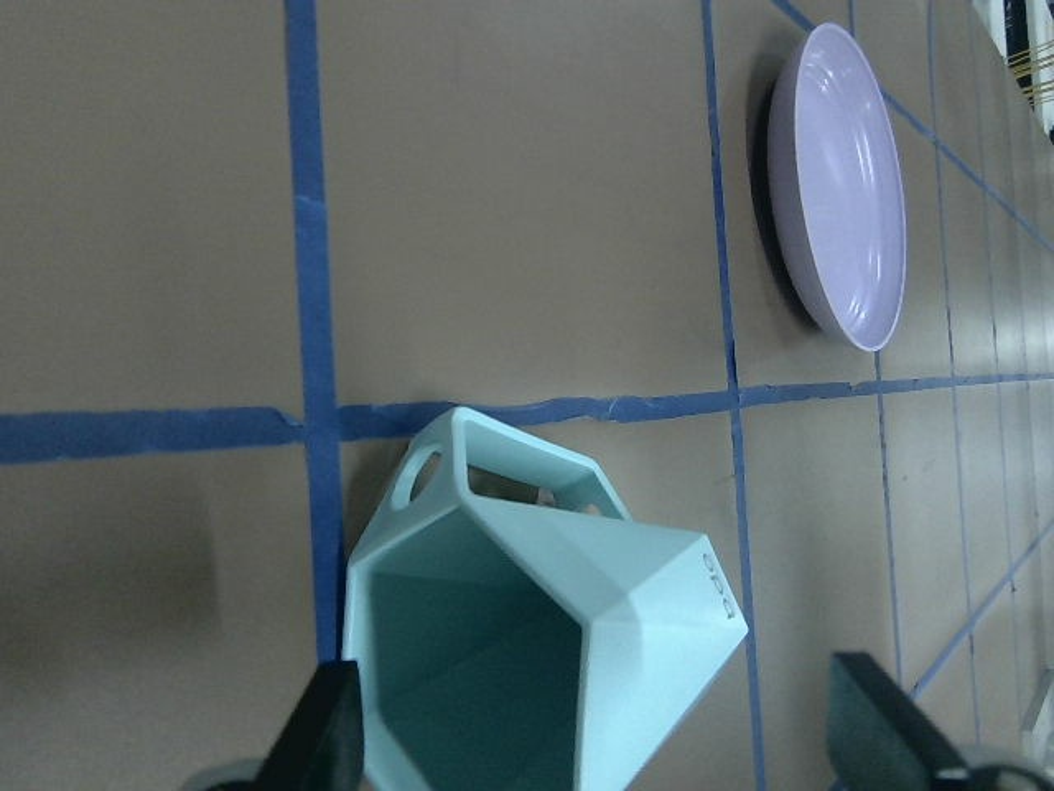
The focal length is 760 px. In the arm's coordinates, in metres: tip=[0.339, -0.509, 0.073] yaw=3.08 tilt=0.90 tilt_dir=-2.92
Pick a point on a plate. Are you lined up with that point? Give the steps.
Plate: at (835, 188)
Spot straight below the gripper: (590, 672)
Offset right in the picture: about 0.370 m
Offset up in the picture: about 0.228 m
Picture right, in the arm's axes = (cos(yaw), sin(yaw)) = (cos(3.08), sin(3.08)) = (-0.998, 0.062)
Picture up, in the arm's axes = (-sin(yaw), cos(yaw)) = (-0.062, -0.998)
Move = offset right * picture right + offset up * picture up = 0.370 * (-0.998, 0.062) + 0.228 * (-0.062, -0.998) = (-0.383, -0.205) m
Target = tip + move = (0.339, -0.509) + (-0.383, -0.205) = (-0.044, -0.714) m
Length of the move = sqrt((-0.383)^2 + (-0.205)^2) = 0.434 m
Lined up (within 0.02 m)? 0.434 >= 0.02, so no
